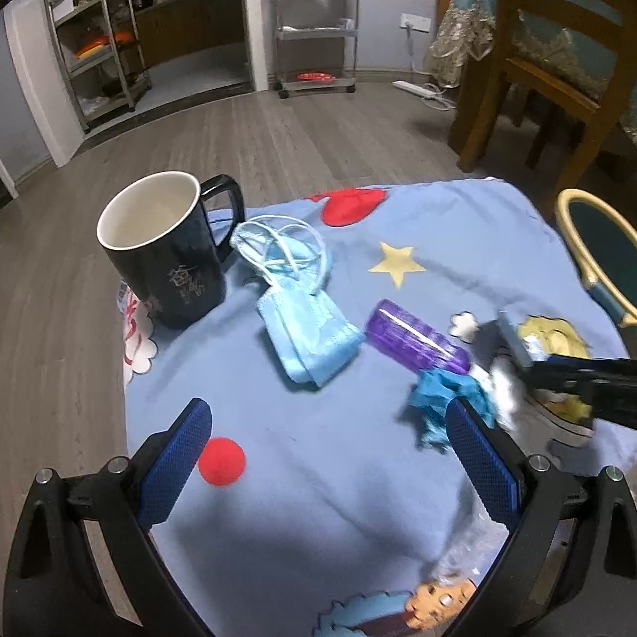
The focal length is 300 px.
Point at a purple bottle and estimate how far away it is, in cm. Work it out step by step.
Pixel: (396, 332)
Opposite edges: (404, 365), (430, 326)
Apparent size = sqrt((430 - 404)^2 + (365 - 326)^2) = 47 px
True size ≈ 3.7 cm
Depth = focal length * true size / apparent size = 300 * 3.7 / 47 = 23.6 cm
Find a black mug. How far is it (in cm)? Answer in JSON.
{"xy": [183, 264], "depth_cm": 18.7}
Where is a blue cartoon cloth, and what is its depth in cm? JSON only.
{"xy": [338, 516], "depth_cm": 18.0}
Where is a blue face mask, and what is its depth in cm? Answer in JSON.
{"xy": [311, 337], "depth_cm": 20.8}
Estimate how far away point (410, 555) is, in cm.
16.3
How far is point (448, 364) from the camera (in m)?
0.215
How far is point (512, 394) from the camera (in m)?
0.225
